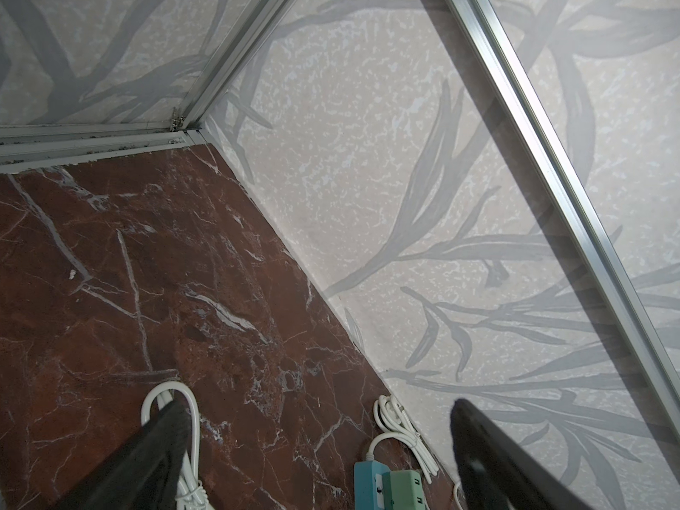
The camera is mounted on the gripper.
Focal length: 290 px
**Question:** Based on this photo, what's the distance between point column 482, row 263 and point column 622, row 442, in metres? Leave out the unit.
**Answer:** 0.399

**Question:** Say the depth of point column 35, row 233. Give it in metres. Leave out the unit.
**Answer:** 0.228

**Question:** please estimate depth for point column 492, row 196
Give it in metres. Leave out the unit.
**Answer:** 0.441

**Question:** is point column 482, row 263 nearer to camera compared to point column 366, row 39
Answer yes or no.
**Answer:** No

**Question:** Out of point column 473, row 450 and point column 622, row 442, which one is the farther away?
**Answer:** point column 622, row 442

**Question:** How far away from the viewer does point column 66, row 432 sit, in metres? Leave out the unit.
**Answer:** 0.195

